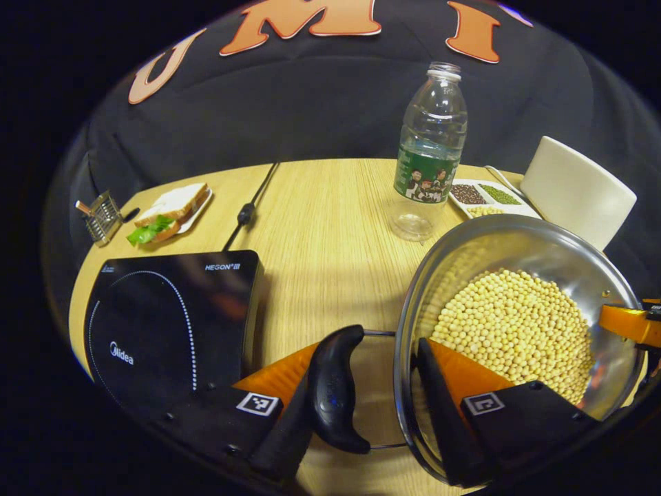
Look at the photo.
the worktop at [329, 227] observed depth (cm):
26.3
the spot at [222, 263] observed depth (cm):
17.2
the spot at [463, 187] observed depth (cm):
30.1
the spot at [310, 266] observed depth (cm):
22.0
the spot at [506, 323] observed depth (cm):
13.7
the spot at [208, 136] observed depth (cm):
39.1
